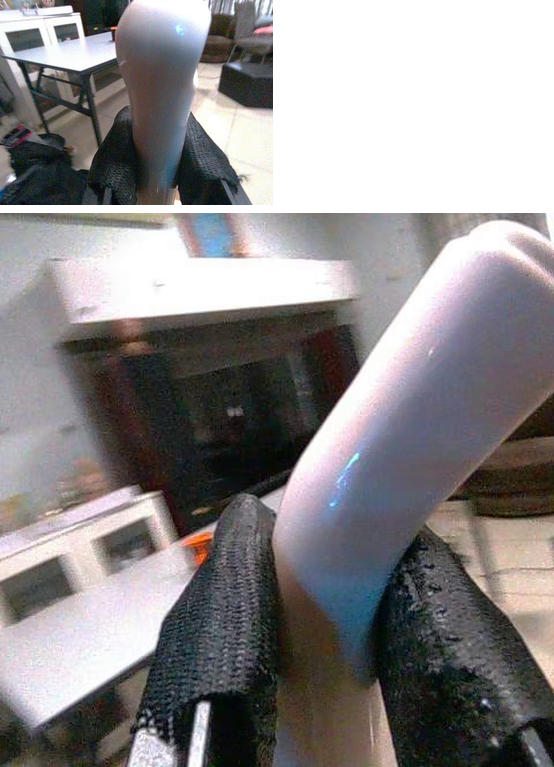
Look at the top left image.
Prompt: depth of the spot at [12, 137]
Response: ~87.0 cm.

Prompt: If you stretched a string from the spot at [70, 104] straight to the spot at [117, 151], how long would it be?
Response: ~87.6 cm.

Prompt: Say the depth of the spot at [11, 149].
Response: ~88.0 cm.

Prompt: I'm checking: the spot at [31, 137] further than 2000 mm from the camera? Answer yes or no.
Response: No.

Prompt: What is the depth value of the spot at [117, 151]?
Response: ~6.2 cm.

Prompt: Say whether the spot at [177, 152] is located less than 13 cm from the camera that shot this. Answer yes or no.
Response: Yes.

